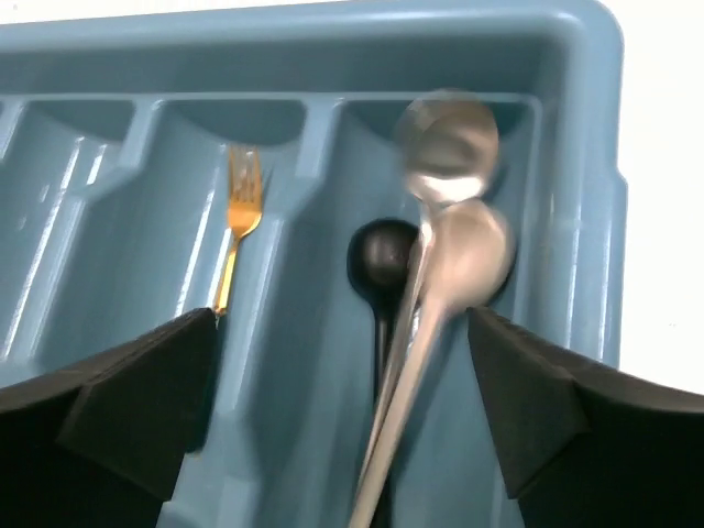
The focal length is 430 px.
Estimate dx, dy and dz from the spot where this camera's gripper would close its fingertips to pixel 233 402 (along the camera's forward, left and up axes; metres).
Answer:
(0.030, 0.045, -0.039)

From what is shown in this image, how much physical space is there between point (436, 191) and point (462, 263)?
40 mm

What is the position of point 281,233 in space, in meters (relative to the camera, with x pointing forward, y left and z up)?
(0.197, 0.034, 0.017)

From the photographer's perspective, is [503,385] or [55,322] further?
[55,322]

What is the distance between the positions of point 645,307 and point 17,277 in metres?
0.388

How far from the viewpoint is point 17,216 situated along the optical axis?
29.6 cm

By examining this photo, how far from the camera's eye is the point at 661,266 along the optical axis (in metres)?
0.220

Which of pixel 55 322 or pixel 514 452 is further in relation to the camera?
pixel 55 322

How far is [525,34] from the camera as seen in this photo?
17.6 cm

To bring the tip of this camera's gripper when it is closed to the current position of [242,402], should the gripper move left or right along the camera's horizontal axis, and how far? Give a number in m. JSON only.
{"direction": "left", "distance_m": 0.041}

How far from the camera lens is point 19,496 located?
66 millimetres

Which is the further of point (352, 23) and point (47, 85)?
point (47, 85)

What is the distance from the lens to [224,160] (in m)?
0.288

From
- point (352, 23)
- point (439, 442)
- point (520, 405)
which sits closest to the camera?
point (520, 405)

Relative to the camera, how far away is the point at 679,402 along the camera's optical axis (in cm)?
6.5

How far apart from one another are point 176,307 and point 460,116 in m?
0.199

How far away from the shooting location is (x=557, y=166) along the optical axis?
16.2 cm

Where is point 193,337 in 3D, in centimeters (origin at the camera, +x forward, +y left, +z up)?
(12.9, 4.9, -2.0)

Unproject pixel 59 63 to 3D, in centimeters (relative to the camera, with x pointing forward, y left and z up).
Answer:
(25.7, 17.8, 12.5)

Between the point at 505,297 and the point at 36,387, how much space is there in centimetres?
17.4

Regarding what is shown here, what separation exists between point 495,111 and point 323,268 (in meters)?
0.117

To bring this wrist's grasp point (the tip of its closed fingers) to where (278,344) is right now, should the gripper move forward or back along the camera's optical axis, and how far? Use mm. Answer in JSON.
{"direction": "forward", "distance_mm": 47}

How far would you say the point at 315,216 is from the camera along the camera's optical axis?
0.711 feet

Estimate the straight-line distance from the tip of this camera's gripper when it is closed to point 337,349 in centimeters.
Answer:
8.6

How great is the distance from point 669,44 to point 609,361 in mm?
220

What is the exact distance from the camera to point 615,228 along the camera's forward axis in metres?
0.145

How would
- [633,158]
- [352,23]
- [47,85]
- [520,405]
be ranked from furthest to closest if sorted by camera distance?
[47,85] > [633,158] > [352,23] > [520,405]
